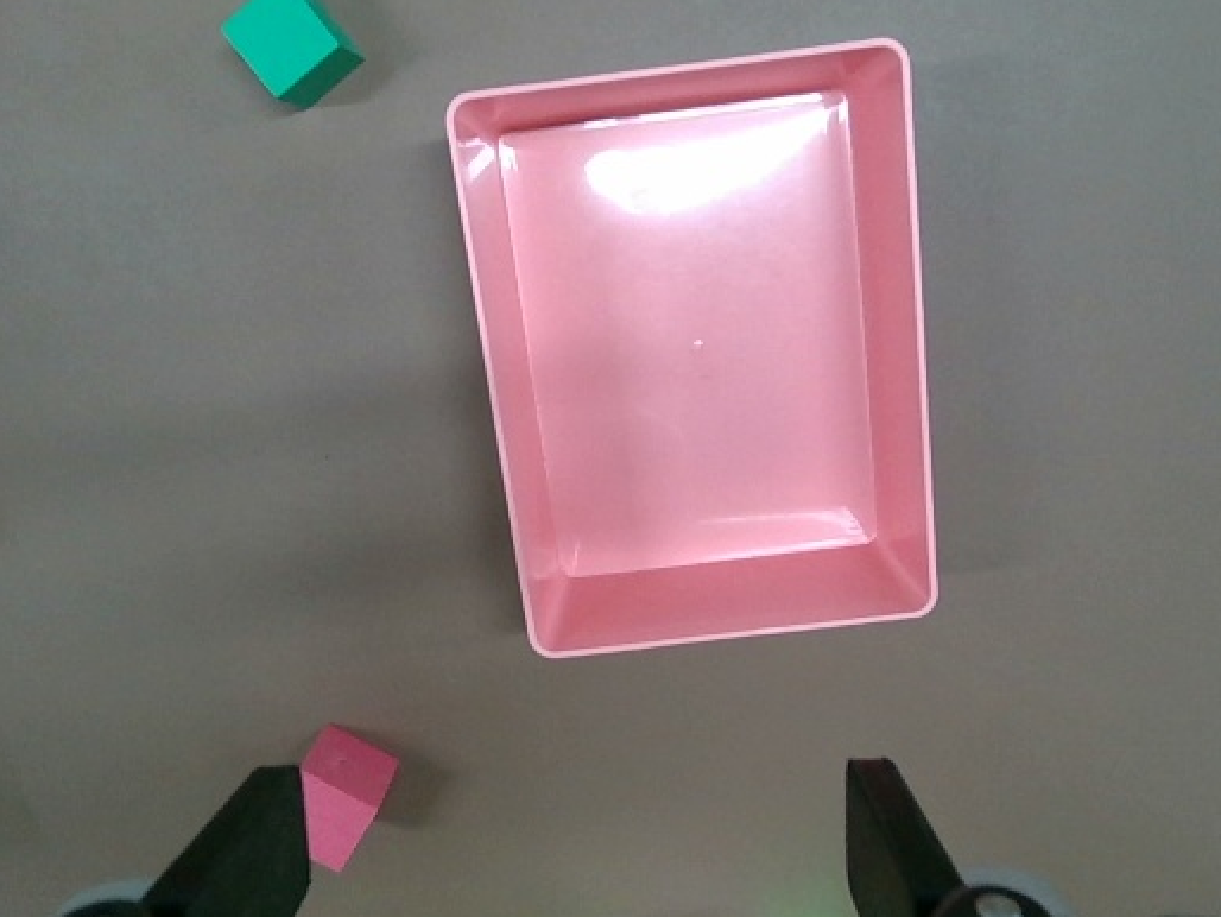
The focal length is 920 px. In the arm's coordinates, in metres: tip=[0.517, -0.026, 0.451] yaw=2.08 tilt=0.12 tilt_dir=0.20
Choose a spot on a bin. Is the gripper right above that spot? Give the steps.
Bin: pixel (894, 317)
Going straight down, the gripper lands at: (637, 374)
Offset right in the image ≈ 0.151 m
Offset up in the image ≈ 0.042 m
Image right, in the arm's axes = (cos(yaw), sin(yaw)) = (cos(2.08), sin(2.08)) = (-0.487, 0.873)
Image up, in the arm's axes = (-sin(yaw), cos(yaw)) = (-0.873, -0.487)
Move = offset right * image right + offset up * image up = 0.151 * (-0.487, 0.873) + 0.042 * (-0.873, -0.487) = (-0.110, 0.111) m
Target = tip + move = (0.517, -0.026) + (-0.110, 0.111) = (0.407, 0.085) m
Distance to move = sqrt((-0.110)^2 + 0.111^2) = 0.156 m
Lined up (within 0.02 m)? 0.156 >= 0.02, so no
